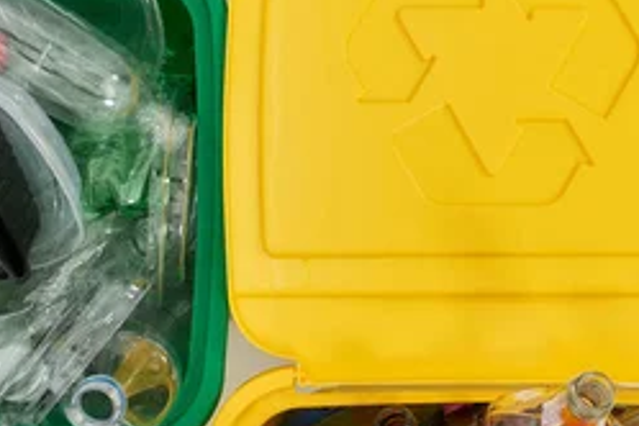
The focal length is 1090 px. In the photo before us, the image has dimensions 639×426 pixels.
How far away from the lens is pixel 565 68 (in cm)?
84

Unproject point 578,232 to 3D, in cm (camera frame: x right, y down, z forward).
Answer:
(20, 2, 84)

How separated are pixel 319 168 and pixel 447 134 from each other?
0.34 feet

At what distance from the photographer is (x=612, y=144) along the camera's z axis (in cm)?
84

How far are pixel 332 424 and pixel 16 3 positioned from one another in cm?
45

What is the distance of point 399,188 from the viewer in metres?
0.85

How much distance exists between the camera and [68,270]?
3.09ft

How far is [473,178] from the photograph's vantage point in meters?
0.85

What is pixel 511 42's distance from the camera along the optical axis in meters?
0.85

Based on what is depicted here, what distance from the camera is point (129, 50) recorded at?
100 cm

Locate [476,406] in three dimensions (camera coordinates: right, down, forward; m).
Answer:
(0.13, 0.16, 0.92)

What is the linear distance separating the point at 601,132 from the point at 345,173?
0.20m

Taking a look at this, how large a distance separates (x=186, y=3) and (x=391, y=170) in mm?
238

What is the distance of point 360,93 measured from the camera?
2.82 feet

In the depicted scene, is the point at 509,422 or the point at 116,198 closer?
the point at 509,422

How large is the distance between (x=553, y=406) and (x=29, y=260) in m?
0.45

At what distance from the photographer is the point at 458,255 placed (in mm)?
848

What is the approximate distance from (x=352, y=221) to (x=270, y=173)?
2.9 inches

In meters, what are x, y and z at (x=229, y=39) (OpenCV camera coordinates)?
(-0.07, -0.14, 0.87)
